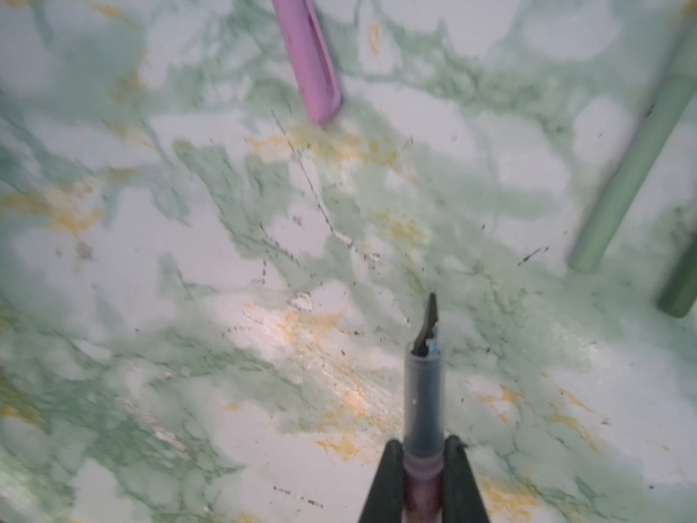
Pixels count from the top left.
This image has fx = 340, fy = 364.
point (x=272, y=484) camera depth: 18.3 cm
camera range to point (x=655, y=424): 12.5 cm
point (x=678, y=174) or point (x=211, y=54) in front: Point (x=678, y=174)
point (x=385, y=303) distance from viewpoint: 16.0 cm
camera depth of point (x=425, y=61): 14.9 cm
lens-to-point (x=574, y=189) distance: 13.1 cm
